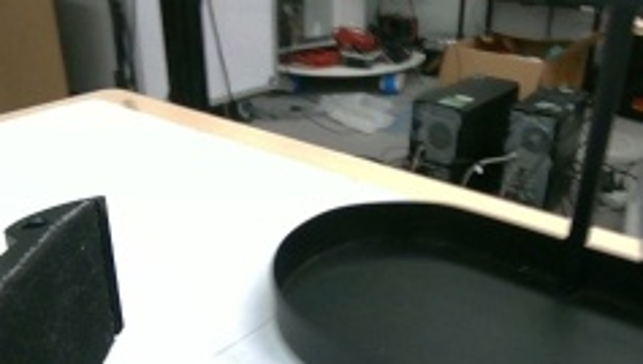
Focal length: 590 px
Point (397, 52) is how far from the camera? Roughly is fine. Maybe 3.2m.
How much distance separates the camera from point (519, 207)? Roughly is fine. Roughly 0.5m from the viewpoint.
Which would the camera see as farther away: point (576, 240) or point (297, 44)? Looks like point (297, 44).
Which is nearer in depth, point (590, 28) or point (405, 324)? That's point (405, 324).
